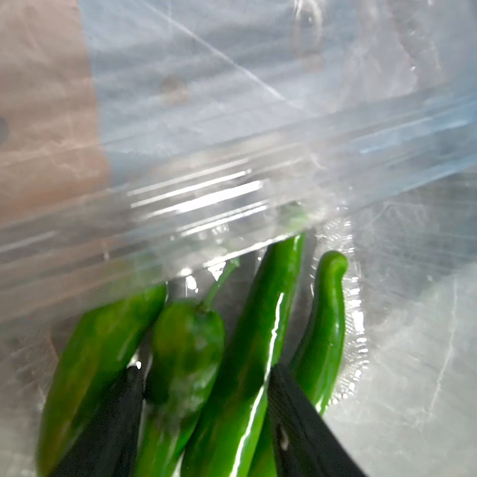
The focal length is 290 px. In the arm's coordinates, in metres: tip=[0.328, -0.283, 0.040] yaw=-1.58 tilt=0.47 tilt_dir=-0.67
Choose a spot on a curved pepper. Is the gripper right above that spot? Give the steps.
Curved pepper: pixel (189, 330)
Where the gripper would land: (208, 380)
Error right in the image ~ -0.006 m
Error up in the image ~ 0.016 m
Image right, in the arm's axes = (cos(yaw), sin(yaw)) = (cos(-1.58), sin(-1.58)) = (-0.009, -1.000)
Image up, in the arm's axes = (-sin(yaw), cos(yaw)) = (1.000, -0.009)
Move = error right * image right + error up * image up = -0.006 * (-0.009, -1.000) + 0.016 * (1.000, -0.009) = (0.016, 0.006) m
Target = tip + move = (0.328, -0.283) + (0.016, 0.006) = (0.344, -0.277) m
Length of the move = sqrt(0.016**2 + 0.006**2) = 0.017 m
Lined up (within 0.02 m)? 0.017 < 0.02, so yes
